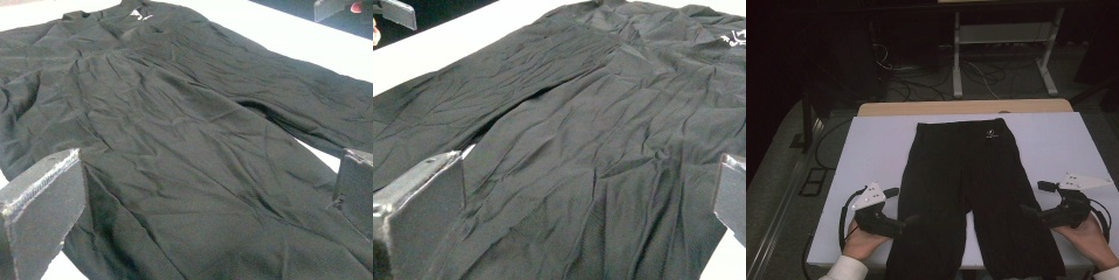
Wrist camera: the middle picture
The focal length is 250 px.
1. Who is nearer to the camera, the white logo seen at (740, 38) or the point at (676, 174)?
The point at (676, 174)
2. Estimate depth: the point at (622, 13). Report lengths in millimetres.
374mm
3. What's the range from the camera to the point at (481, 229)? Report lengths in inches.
6.5in
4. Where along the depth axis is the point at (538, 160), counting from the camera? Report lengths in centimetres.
20.0cm
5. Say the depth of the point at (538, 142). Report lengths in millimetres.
214mm
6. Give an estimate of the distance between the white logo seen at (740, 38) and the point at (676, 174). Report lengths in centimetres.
19.0cm
